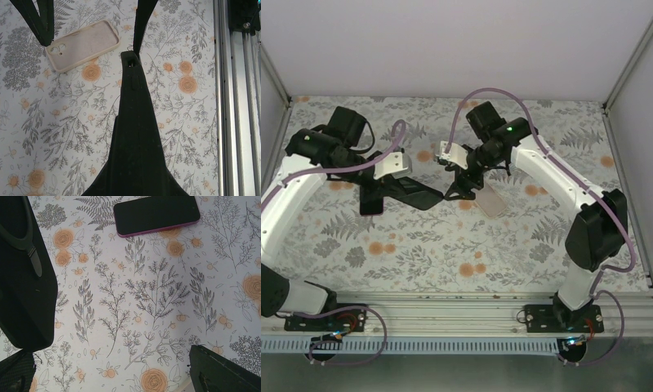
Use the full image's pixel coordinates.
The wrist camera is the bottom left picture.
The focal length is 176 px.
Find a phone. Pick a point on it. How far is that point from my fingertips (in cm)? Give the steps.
Where the fingertips would meet: at (113, 358), depth ≈ 9.5 cm
Phone: at (156, 214), depth ≈ 31.3 cm
Ahead = object depth - fingertip depth = 31.3 - 9.5 = 21.8 cm
Right of the fingertips ≈ 8.3 cm
Down from the fingertips ≈ -17.9 cm
Distance = sqrt(ahead^2 + right^2 + down^2) = sqrt(21.8^2 + 8.3^2 + (-17.9)^2) = 29.4 cm
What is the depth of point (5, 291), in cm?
6.8
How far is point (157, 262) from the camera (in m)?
0.301
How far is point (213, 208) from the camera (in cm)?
31.3
